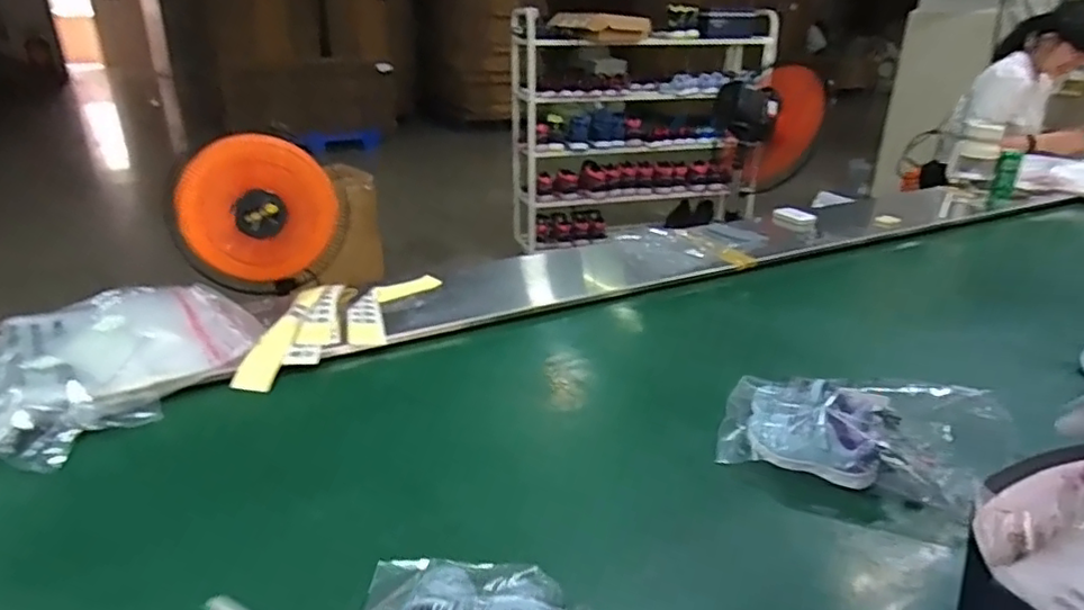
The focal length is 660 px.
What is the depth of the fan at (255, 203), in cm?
133.4
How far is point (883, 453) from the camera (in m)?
0.800
